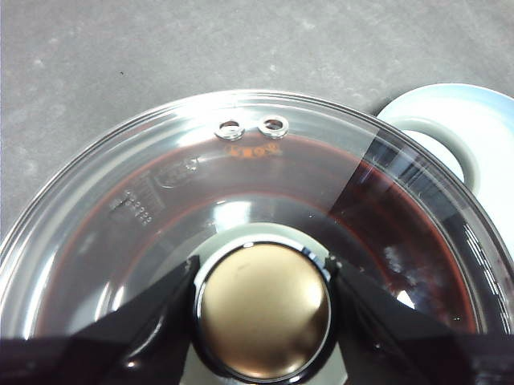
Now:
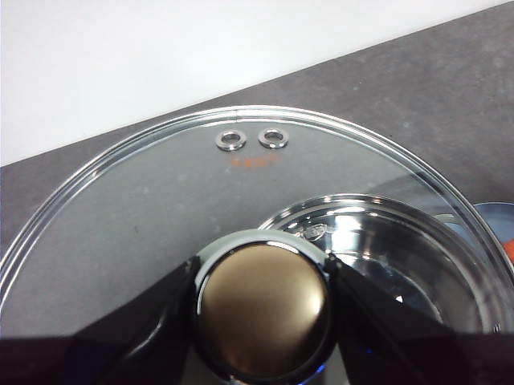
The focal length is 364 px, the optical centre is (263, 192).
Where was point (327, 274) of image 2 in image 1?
on the gripper
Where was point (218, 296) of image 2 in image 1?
moved
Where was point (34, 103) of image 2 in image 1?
out of view
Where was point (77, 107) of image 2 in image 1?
out of view
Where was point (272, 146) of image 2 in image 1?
moved
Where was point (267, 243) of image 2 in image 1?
moved
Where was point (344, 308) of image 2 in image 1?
on the gripper
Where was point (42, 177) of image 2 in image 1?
out of view
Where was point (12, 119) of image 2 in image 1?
out of view
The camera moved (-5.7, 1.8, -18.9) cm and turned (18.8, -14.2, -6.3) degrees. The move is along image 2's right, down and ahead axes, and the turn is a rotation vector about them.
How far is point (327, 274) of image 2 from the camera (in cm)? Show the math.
In image 1: it moves with the camera, so can't triangulate
Depth: about 11.4 cm
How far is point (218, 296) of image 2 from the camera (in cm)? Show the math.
In image 1: it moved, so can't triangulate
Depth: about 10.5 cm
